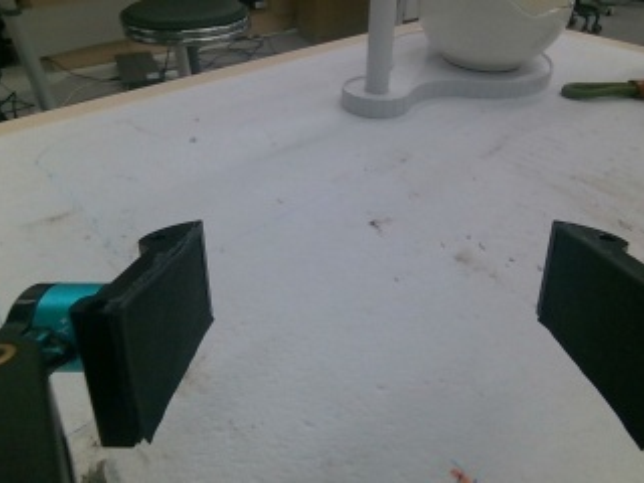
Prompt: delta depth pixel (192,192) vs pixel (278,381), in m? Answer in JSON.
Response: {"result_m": 0.099}

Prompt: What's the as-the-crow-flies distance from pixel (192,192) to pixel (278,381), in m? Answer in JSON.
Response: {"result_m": 0.144}

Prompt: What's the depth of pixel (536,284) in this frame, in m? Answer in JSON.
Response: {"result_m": 0.210}

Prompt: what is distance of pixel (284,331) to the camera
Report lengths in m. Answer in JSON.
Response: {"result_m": 0.188}

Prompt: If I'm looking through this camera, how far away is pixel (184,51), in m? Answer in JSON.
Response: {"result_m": 1.180}

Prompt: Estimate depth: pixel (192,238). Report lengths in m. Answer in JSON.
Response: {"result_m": 0.097}

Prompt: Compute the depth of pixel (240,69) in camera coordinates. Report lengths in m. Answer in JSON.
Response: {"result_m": 0.433}

